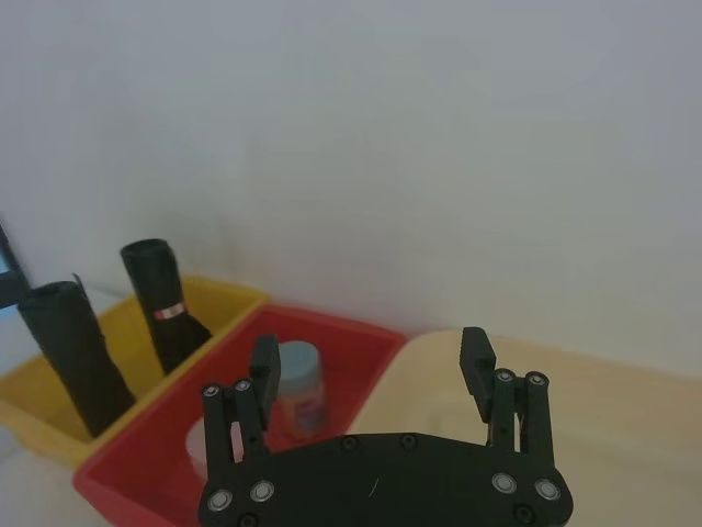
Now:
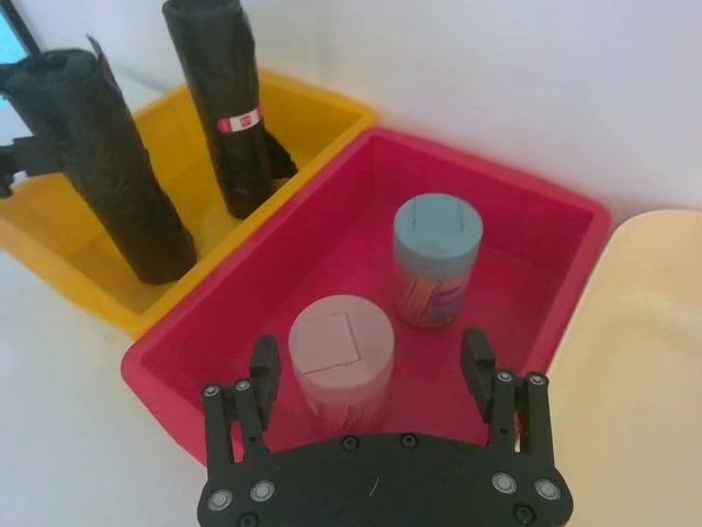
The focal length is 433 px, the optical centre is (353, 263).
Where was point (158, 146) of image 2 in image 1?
[113, 336]
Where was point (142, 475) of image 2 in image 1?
out of view
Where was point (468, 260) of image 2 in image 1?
[312, 379]
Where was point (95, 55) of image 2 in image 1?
[77, 283]
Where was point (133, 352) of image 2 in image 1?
[82, 469]
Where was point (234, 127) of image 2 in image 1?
[165, 316]
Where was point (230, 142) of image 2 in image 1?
[163, 325]
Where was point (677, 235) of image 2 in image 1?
[447, 346]
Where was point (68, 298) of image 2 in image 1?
[38, 442]
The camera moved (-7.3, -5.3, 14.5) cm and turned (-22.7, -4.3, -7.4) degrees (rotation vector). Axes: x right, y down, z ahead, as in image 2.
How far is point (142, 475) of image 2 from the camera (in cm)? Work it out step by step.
Same point in image 1: out of view, so can't triangulate
Depth ≈ 24.8 cm
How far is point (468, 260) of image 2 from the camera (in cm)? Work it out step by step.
Same point in image 1: (312, 379)
Lens distortion: small
Corrected for the turn = (312, 379) rotated by (22.7, 4.3, 7.4) degrees = (342, 201)
Shift in x = 342 - 468 = -126 px
Pixels from centre = 342 - 353 = -11 px
Depth = (focal length × move right - pixels from centre × move ahead) / shift = (433 × (-7.3) - (-11) × 14.5) / (-126) = (-3160.9 - (-159.5)) / (-126) = -3001.4 / (-126) = 23.8 cm
